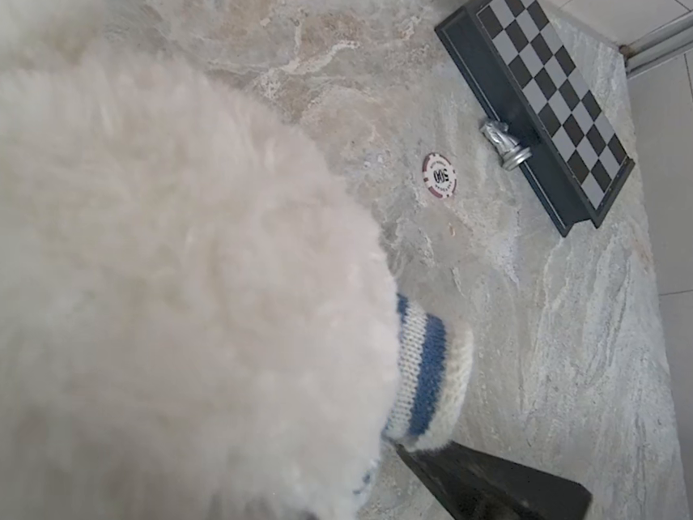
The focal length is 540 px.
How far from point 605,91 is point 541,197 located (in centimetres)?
22.1

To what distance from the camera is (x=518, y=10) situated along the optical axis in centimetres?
58.1

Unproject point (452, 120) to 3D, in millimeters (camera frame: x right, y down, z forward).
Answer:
(100, -128, 544)

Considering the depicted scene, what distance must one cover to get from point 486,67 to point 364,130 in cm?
16.4

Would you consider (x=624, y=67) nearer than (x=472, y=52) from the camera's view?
No

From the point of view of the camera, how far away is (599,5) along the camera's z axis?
74.0cm

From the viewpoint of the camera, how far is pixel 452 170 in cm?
52.7

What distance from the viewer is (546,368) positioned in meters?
0.56

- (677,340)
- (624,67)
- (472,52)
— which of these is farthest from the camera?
(624,67)

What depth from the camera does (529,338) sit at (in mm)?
549

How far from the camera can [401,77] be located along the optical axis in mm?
514

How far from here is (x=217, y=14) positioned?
1.328 feet

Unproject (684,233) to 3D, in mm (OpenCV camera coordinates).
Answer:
(424, -33, 753)

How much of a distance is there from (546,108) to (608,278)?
19.8cm

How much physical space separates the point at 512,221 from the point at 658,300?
0.32 meters

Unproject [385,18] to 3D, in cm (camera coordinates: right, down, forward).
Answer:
(3.4, -21.6, 51.7)

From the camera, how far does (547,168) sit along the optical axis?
580 mm

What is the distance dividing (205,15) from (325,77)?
11.1cm

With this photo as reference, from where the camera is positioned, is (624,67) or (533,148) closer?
(533,148)

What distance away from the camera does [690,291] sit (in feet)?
2.42

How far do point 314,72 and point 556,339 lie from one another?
1.124ft

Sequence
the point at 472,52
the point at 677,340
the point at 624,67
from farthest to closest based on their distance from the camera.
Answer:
1. the point at 624,67
2. the point at 677,340
3. the point at 472,52
